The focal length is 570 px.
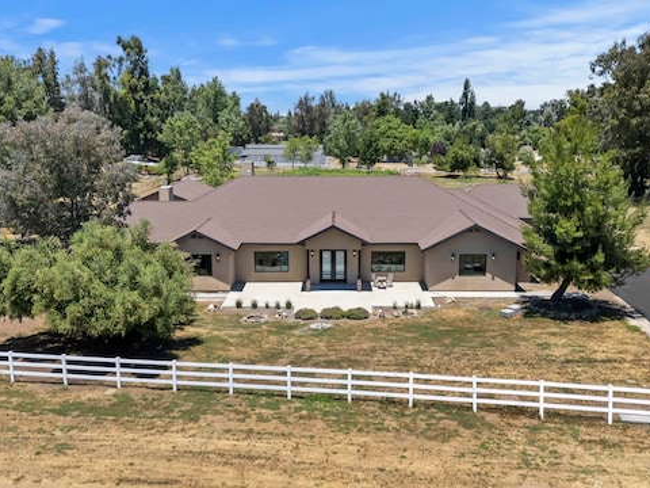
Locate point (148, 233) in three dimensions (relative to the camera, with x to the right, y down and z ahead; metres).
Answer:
(-7.04, -0.40, 23.06)

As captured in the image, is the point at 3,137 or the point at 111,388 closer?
the point at 111,388

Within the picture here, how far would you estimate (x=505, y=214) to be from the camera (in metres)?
36.9

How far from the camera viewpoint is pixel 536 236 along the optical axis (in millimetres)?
26145

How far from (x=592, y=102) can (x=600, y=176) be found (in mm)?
41588

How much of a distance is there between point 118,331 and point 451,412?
1103 centimetres

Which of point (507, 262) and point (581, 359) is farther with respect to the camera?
point (507, 262)

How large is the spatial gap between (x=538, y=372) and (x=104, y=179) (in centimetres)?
2124

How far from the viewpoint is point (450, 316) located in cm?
2639

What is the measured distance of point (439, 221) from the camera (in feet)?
107

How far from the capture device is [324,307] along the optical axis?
2778cm

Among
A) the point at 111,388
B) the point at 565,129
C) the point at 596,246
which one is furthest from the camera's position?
the point at 565,129

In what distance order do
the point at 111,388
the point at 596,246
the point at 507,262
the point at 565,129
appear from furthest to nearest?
the point at 565,129 → the point at 507,262 → the point at 596,246 → the point at 111,388

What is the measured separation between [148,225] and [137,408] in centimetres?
872

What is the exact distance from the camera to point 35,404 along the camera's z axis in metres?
16.8

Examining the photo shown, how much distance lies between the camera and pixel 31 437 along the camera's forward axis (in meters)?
14.5

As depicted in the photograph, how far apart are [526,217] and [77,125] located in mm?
26877

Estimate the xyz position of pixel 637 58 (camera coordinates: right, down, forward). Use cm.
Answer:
(3036, -1797, 5474)

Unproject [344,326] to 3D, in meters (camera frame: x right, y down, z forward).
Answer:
(0.87, 3.60, 25.14)

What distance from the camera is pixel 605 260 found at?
25.2 m

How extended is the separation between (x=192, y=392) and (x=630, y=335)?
17.4m

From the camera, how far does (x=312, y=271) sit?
105ft

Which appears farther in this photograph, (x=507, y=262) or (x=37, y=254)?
(x=507, y=262)
